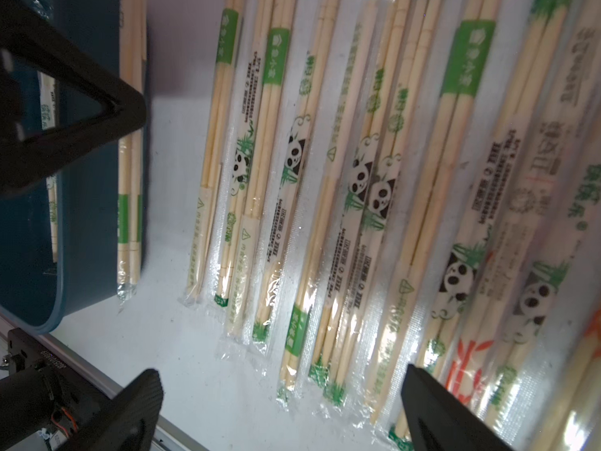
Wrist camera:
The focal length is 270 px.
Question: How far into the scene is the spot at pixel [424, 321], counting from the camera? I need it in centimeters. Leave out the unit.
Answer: 13.5

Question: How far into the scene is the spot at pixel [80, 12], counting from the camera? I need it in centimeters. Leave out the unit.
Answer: 14.7

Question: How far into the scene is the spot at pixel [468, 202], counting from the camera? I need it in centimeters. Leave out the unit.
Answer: 12.4

